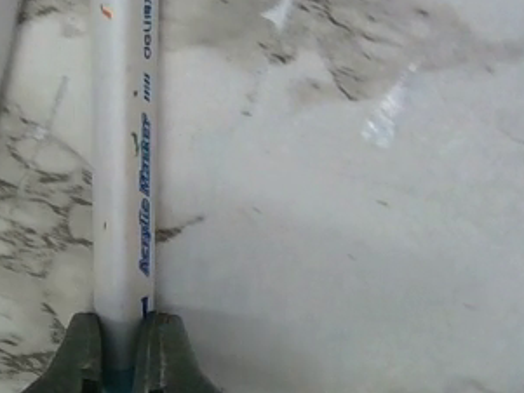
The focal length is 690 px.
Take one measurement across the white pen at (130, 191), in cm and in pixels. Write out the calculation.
Actual size ≈ 1.2 cm
Opposite edges: (93, 191), (154, 191)
Size in the image = 154 − 93 = 61 px
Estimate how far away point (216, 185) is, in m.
0.14
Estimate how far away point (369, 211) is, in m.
0.14
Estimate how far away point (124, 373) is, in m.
0.12
